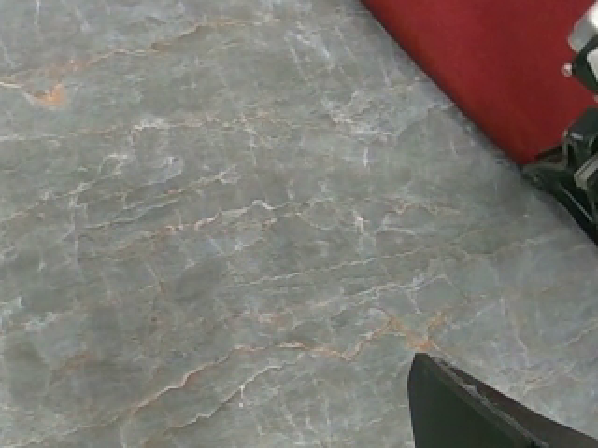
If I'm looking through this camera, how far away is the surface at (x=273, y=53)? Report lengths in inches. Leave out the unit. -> 18.0
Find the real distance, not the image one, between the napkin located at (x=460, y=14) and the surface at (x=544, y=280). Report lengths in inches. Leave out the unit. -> 7.1
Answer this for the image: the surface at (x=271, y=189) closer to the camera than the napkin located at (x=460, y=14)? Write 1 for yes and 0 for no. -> 1
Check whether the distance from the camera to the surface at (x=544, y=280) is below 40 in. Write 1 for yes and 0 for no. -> 1
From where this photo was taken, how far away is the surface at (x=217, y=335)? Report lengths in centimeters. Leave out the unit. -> 39.9
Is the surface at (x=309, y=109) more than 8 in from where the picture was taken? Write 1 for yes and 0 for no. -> 1
